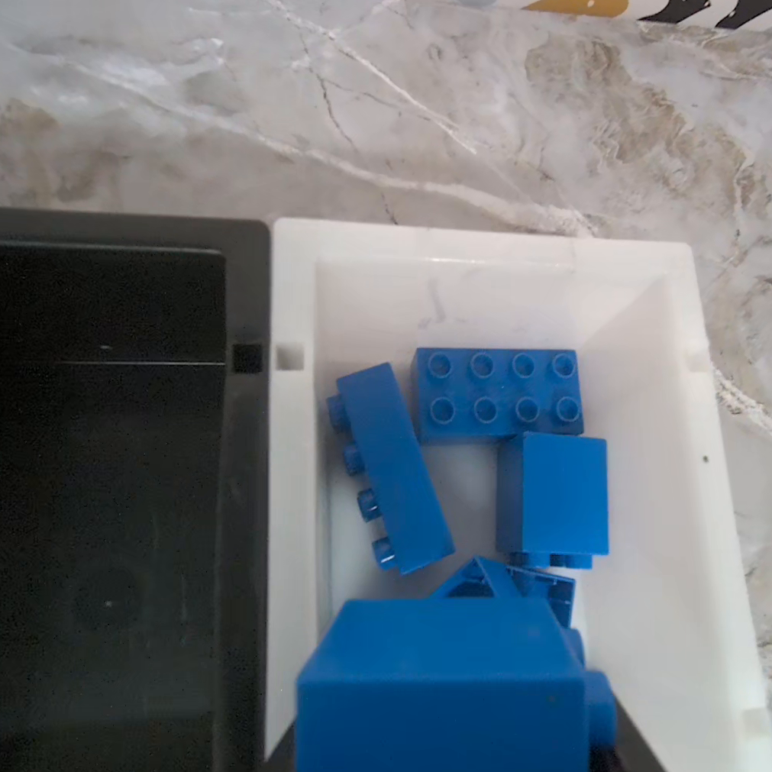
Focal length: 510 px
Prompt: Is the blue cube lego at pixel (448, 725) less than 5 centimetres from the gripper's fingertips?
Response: Yes.

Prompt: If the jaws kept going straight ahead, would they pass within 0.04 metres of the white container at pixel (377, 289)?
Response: No.

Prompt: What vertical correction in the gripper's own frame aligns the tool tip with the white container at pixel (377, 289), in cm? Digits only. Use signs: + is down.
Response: -5.3

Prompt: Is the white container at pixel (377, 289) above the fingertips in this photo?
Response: Yes.

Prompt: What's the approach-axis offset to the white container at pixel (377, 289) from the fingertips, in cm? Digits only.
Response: 8.6

